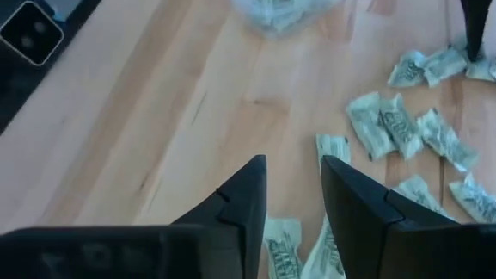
Q: Would the hand remain short of the pale green packet at (281, 228) following a 0.05 m forward move along its axis?
(A) Yes
(B) No
A: (A)
Q: find the forward offset of the green-white paper packet at (480, 204) from the fingertips along the gripper's pointing direction
(A) 0.160 m
(B) 0.079 m
A: (B)
Q: The green-white paper packet at (480, 204) right of the gripper?
(A) Yes
(B) No
A: (A)
Q: The gripper needs to line up with the pale green packet at (281, 228); what side-to-side move does that take? Report lengths in m.
A: 0.004 m left
Q: Which direction, up or down in its own view, must the hand go to point right at the green-white paper packet at (480, 204)?
(A) up
(B) down
A: (B)
